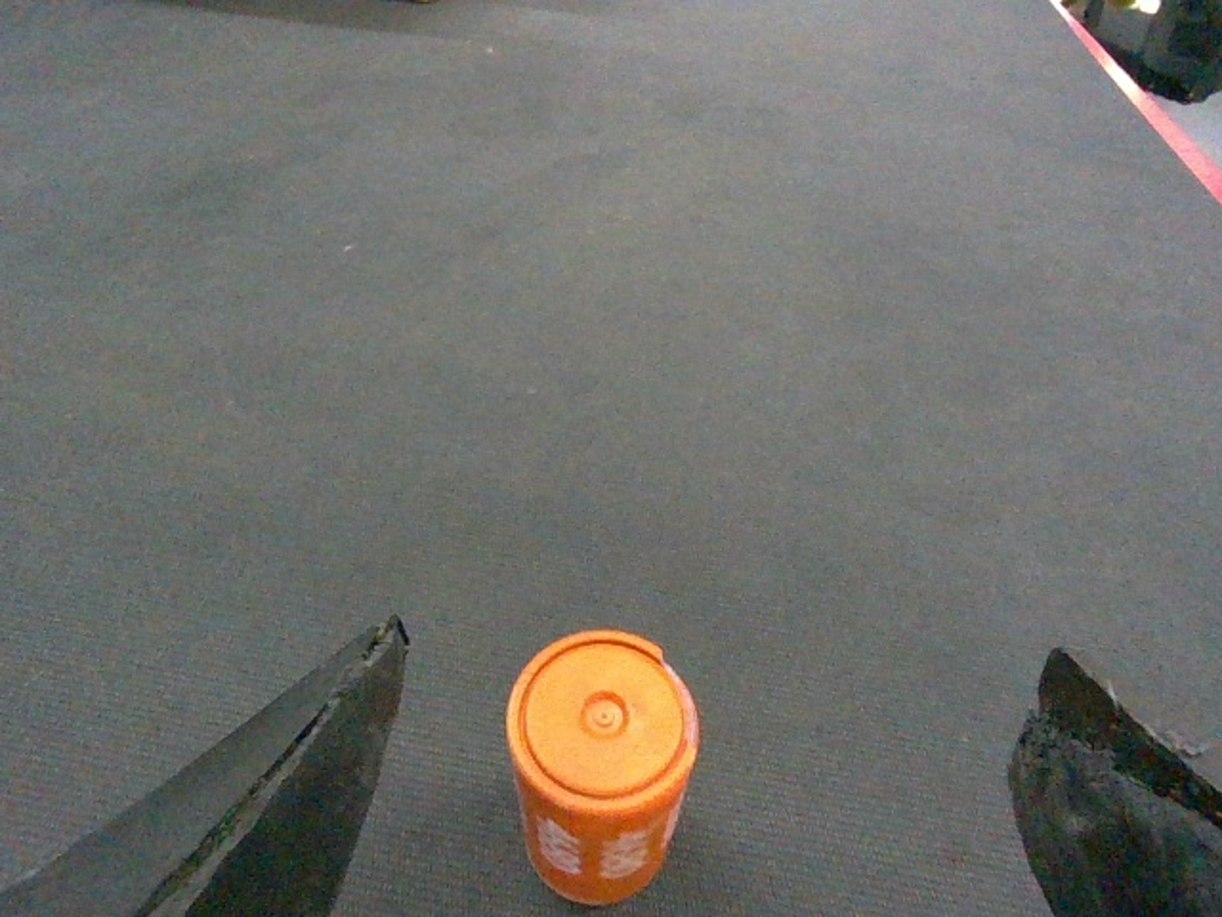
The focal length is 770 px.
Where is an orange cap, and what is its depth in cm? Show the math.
Pixel: (602, 765)
Edge pixels: (516, 782), (696, 750)
Size in the image = √((696 − 516)² + (782 − 750)²) = 183 px
Physical size ≈ 4.2 cm
Depth = focal length × physical size / size in the image = 770 × 4.2 / 183 = 17.7 cm
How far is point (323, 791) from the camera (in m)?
0.081
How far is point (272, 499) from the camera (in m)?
0.325
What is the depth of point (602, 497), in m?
0.337
